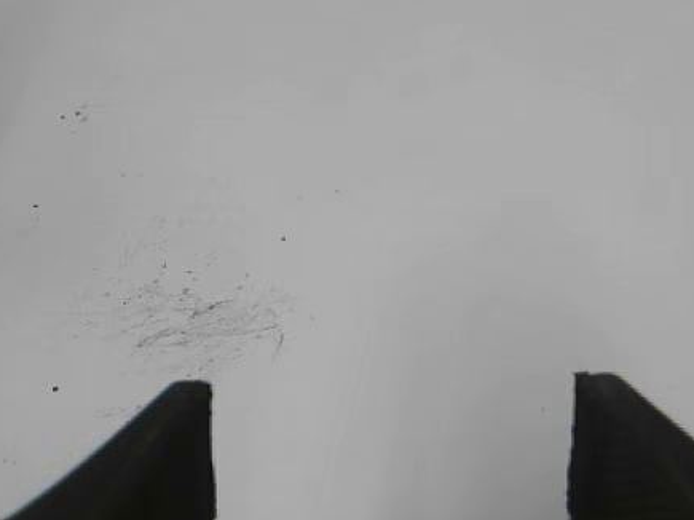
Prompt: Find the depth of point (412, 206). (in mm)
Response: 445

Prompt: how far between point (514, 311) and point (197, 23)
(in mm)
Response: 312

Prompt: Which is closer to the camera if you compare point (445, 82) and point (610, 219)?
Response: point (610, 219)

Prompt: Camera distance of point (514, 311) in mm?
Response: 397

